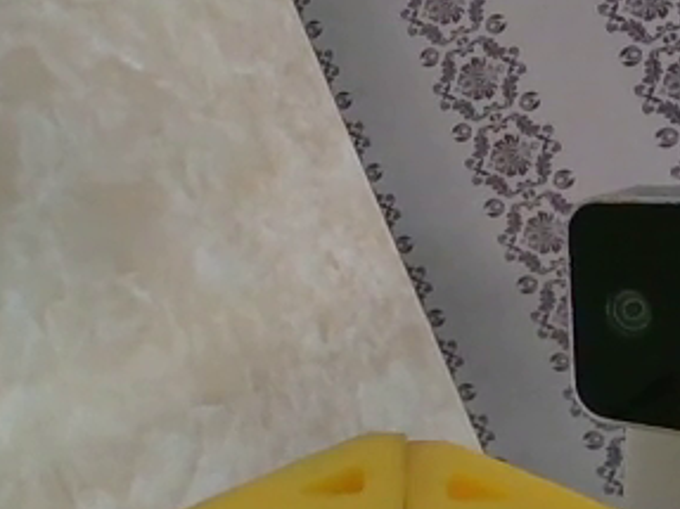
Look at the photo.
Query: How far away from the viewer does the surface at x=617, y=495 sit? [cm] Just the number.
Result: 67.2
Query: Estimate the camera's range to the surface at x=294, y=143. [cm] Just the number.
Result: 56.4
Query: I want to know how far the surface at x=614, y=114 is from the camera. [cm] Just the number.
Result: 61.4
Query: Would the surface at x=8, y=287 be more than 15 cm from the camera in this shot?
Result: yes
